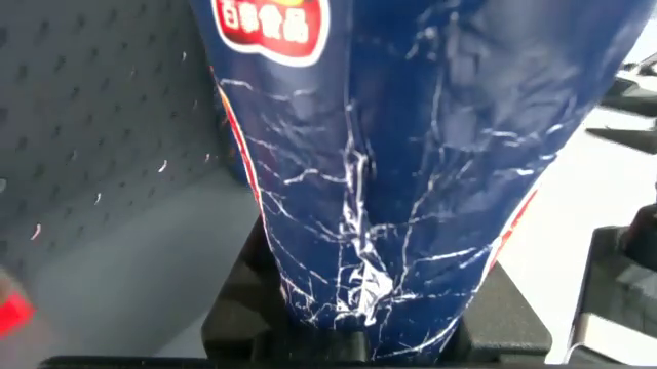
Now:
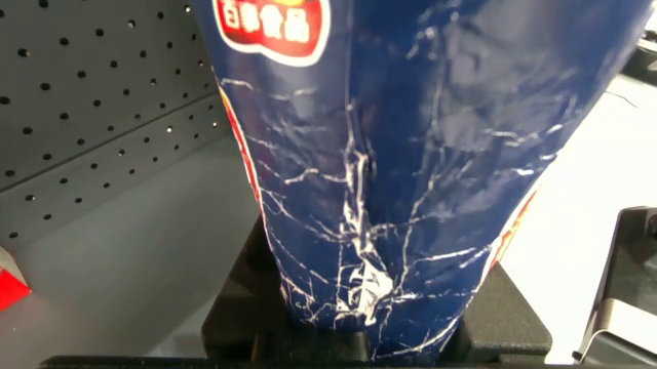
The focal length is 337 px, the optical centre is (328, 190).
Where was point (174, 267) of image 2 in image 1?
[166, 288]
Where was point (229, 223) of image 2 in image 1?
[219, 248]
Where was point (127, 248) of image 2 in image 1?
[124, 272]
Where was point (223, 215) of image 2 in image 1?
[213, 240]
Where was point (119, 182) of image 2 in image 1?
[118, 214]
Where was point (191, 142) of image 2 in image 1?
[186, 175]
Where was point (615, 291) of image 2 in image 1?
[590, 305]
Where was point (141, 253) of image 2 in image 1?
[136, 276]
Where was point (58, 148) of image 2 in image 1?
[64, 181]
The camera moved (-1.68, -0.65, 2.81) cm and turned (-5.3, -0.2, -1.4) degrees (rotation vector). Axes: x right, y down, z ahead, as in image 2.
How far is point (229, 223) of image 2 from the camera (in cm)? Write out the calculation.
Match in image 1: (219, 248)
Lens distortion: small
Corrected for the turn = (219, 248) rotated by (5.3, 0.2, 1.4) degrees = (221, 214)
Disparity in y = 214 − 223 = -9 px, too small to triangulate
Depth by eye ≈ 29.1 cm
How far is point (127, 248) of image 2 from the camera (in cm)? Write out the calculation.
Match in image 1: (124, 272)
Lens distortion: small
Corrected for the turn = (124, 272) rotated by (5.3, 0.2, 1.4) degrees = (128, 235)
Disparity in y = 235 − 248 = -13 px
Pixels from centre = 235 − 190 = 45 px
Depth = (focal length × move down − pixels from centre × move ahead) ÷ disparity = (337 × (-0.65) − 45 × 2.81) ÷ (-13) = (-219.05 − 126.45) ÷ (-13) = -345.5 ÷ (-13) = 26.6 cm
